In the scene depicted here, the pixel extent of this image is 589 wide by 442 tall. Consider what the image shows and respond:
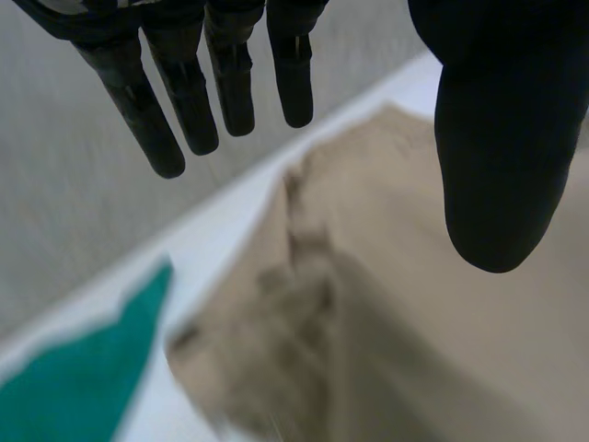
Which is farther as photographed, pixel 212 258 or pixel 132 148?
pixel 132 148

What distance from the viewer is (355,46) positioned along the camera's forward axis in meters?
0.836

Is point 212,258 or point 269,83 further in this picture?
point 269,83

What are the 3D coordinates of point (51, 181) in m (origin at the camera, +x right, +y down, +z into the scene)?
(-0.414, -0.072, 0.609)

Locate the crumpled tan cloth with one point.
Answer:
[396,359]

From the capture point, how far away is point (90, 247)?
2.157 feet

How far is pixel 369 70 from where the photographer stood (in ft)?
2.842

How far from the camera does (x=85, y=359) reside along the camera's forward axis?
0.335 meters

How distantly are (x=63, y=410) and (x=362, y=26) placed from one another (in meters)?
0.886

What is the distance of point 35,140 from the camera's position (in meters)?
0.586

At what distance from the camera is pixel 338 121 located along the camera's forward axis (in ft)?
2.520

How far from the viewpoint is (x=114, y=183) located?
25.80 inches

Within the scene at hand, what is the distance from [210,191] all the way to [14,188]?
0.326 meters

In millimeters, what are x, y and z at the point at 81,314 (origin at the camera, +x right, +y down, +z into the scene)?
(-327, 138, 549)

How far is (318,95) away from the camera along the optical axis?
32.15 inches

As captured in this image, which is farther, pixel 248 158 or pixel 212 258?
pixel 248 158

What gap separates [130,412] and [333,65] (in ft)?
2.513

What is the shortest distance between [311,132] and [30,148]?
519 mm
